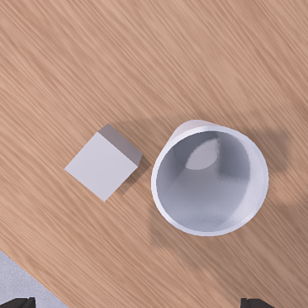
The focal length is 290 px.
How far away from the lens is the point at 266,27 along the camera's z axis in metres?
0.24

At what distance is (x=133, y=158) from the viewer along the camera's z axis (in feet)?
0.79

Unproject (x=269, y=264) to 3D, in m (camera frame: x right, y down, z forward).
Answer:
(0.120, 0.115, 0.293)

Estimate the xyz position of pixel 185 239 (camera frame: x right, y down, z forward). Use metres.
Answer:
(0.032, 0.086, 0.291)

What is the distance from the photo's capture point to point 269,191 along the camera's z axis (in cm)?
27.3

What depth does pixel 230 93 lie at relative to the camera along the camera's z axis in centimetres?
25.2

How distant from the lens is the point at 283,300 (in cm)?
30.4

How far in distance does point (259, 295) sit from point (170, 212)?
0.20 metres

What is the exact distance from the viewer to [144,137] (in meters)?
0.27

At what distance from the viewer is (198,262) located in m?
0.30

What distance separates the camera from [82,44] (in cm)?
25.0

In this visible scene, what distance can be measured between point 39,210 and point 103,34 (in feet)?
0.57

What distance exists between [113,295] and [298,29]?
1.022 ft

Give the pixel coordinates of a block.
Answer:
(105, 162)

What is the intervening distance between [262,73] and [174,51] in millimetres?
78

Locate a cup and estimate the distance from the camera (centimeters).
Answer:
[209, 179], 24.4 centimeters
